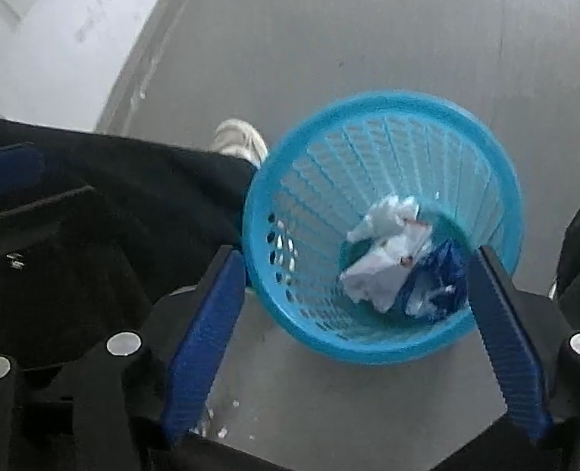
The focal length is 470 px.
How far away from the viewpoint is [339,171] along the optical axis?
548mm

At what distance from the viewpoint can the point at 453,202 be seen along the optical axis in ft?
1.889

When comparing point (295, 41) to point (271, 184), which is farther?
point (295, 41)

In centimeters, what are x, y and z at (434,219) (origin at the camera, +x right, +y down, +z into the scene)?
(20.0, -1.9, 63.0)

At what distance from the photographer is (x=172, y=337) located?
0.290ft

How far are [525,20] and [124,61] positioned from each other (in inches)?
30.70

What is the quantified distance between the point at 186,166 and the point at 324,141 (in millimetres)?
150

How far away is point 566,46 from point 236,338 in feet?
2.326

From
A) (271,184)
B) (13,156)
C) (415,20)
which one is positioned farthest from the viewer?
(415,20)

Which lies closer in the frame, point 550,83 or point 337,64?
point 550,83

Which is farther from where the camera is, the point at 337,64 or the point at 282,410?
the point at 337,64

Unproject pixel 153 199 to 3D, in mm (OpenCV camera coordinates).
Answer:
(-121, -28, 401)

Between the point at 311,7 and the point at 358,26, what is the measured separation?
0.385 ft

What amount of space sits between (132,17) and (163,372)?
948mm

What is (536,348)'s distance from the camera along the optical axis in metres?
0.075

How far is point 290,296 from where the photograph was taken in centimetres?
47.3

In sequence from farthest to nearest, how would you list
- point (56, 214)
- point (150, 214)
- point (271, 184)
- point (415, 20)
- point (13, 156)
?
1. point (415, 20)
2. point (271, 184)
3. point (150, 214)
4. point (13, 156)
5. point (56, 214)

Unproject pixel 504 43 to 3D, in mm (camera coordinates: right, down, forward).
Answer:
(354, -310, 663)

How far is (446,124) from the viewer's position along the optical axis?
425mm

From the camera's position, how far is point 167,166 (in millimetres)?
442

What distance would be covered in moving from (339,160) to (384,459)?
406 millimetres

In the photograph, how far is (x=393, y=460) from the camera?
57.3 cm

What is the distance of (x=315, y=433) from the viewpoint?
0.620 m
